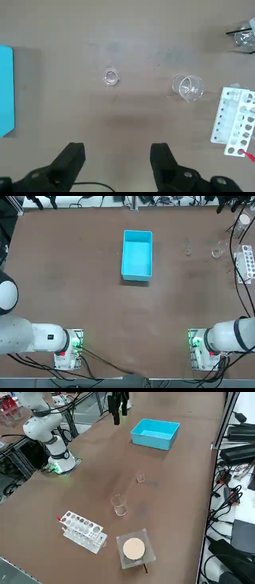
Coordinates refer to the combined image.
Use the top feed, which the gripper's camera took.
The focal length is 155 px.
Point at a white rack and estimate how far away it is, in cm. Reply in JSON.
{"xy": [235, 122], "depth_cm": 49.0}
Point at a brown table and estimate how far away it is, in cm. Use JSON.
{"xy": [131, 36], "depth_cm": 52.9}
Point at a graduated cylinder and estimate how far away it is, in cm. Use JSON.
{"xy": [244, 37], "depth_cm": 52.1}
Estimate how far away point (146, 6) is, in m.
0.511
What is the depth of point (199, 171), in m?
0.633
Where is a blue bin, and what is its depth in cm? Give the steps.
Location: (6, 90)
Edges: (7, 46), (7, 134)
Apparent span = 134 - 46 = 88 px
Physical span ~ 30.6 cm
Distance = focal length * physical span / apparent span = 155 * 30.6 / 88 = 53.9 cm
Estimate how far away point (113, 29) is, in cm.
52.4
